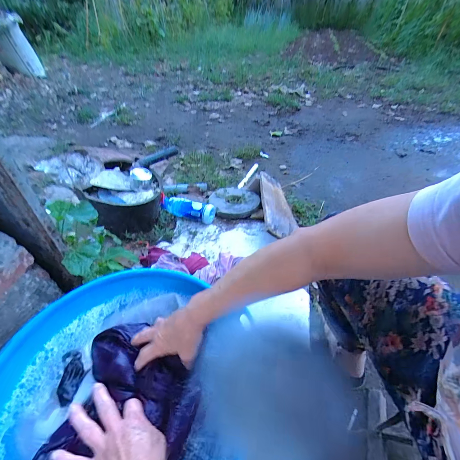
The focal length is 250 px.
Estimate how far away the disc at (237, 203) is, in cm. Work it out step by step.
Endpoints: (208, 202), (260, 202)
Actual span ≈ 20.9 cm
Apparent span = 260 - 208 = 52 px
Distance = focal length · actual span / apparent span = 250 · 20.9 / 52 = 100.5 cm
